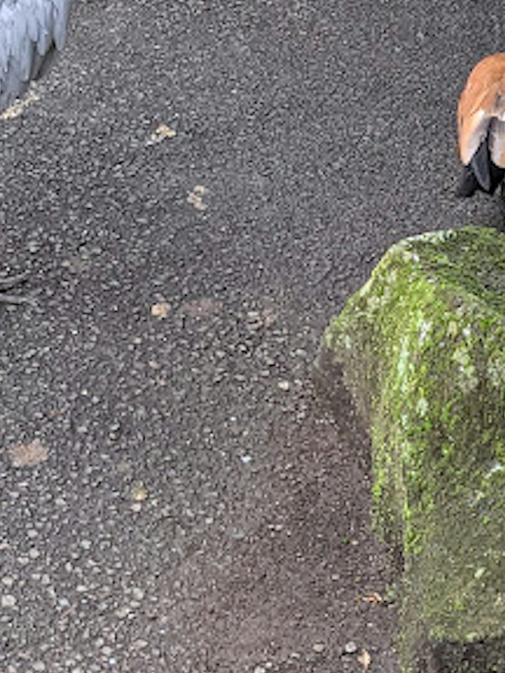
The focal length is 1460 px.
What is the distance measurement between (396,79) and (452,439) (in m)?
2.69

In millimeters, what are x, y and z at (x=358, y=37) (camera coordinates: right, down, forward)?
(445, -1252, 6067)

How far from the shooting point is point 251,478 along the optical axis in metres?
4.01

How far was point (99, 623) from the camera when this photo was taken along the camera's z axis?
3.61 meters

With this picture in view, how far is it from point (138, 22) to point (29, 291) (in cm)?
187

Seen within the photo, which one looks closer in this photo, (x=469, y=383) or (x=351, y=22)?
(x=469, y=383)

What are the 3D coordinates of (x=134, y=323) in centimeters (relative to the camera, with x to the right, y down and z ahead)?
(-36, -4, 450)

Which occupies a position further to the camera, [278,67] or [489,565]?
[278,67]

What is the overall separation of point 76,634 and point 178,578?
0.30 metres

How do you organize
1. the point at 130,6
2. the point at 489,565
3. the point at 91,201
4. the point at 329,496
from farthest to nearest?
the point at 130,6, the point at 91,201, the point at 329,496, the point at 489,565

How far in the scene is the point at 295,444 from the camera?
412cm

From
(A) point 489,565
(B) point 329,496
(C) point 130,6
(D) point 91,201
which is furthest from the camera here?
(C) point 130,6

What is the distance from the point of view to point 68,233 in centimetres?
487

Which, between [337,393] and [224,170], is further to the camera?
[224,170]

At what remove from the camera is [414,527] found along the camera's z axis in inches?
137

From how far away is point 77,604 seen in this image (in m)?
3.66

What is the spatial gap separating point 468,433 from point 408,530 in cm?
28

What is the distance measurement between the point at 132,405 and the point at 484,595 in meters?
1.31

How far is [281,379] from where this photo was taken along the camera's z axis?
432cm

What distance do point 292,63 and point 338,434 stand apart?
221cm

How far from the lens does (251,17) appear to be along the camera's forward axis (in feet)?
20.2

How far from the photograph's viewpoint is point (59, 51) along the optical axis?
15.3ft

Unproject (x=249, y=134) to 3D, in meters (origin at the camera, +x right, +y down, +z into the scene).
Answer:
(-0.01, -0.75, 5.42)
